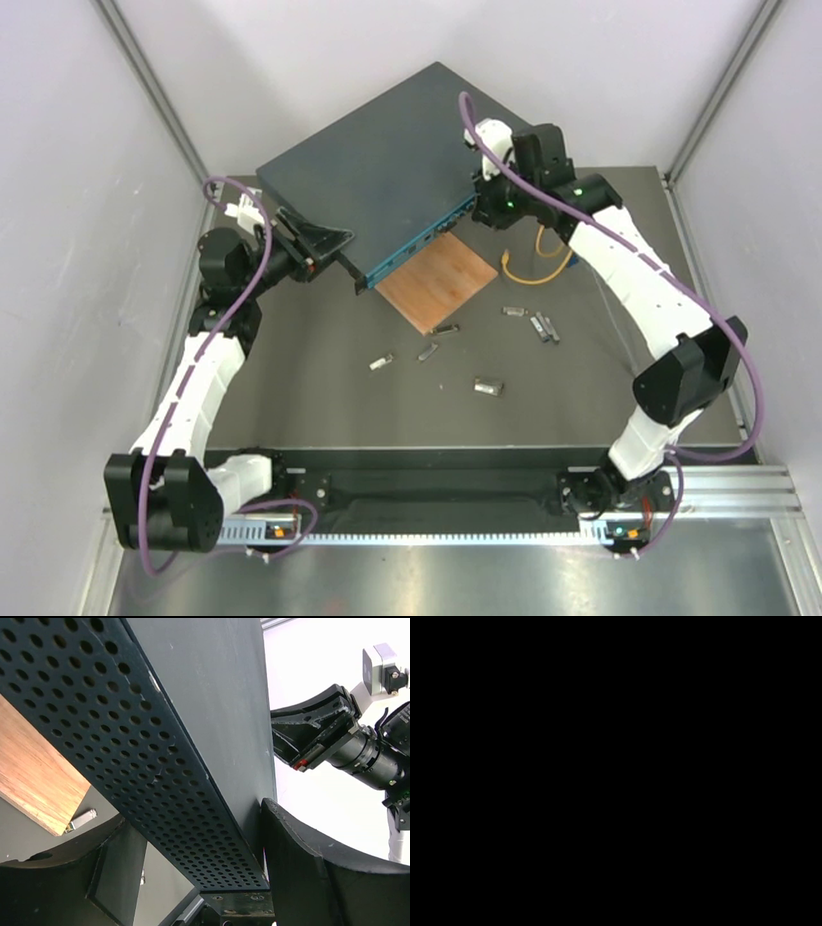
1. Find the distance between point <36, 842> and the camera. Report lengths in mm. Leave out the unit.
344
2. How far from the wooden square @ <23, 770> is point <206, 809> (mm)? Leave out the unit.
329
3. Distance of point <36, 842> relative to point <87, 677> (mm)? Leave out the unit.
356
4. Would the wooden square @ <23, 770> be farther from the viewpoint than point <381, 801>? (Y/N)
N.
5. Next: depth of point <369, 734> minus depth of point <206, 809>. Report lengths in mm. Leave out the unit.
237
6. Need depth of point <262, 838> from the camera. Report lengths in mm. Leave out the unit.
140
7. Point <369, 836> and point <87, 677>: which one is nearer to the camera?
point <87, 677>
